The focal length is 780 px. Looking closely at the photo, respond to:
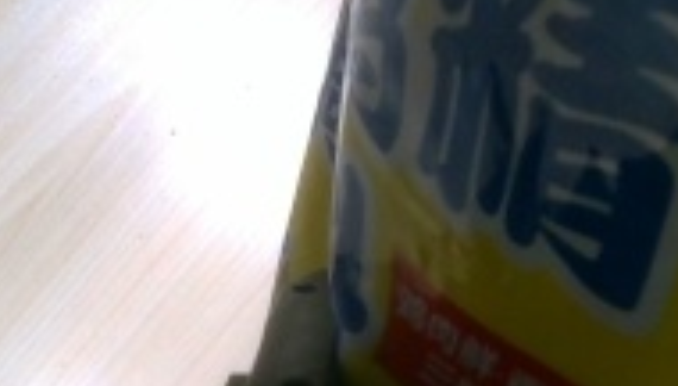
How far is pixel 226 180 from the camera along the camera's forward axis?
297 millimetres

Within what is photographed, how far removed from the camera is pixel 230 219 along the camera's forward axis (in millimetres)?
300

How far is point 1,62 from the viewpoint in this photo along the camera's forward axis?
9.81 inches

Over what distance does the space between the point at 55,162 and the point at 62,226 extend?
0.077ft

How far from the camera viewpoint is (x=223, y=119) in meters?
0.293

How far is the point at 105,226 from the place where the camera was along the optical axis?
0.936 feet

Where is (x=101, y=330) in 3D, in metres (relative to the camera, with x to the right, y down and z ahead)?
(-0.088, 0.051, 0.290)

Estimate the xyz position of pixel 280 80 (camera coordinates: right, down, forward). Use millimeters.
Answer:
(-21, -41, 299)

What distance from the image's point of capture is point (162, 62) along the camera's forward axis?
0.279 meters

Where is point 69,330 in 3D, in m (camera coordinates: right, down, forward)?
(-0.098, 0.051, 0.287)

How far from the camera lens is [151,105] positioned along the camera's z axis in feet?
0.923

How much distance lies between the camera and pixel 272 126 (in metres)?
0.300

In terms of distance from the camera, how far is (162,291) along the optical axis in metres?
0.296
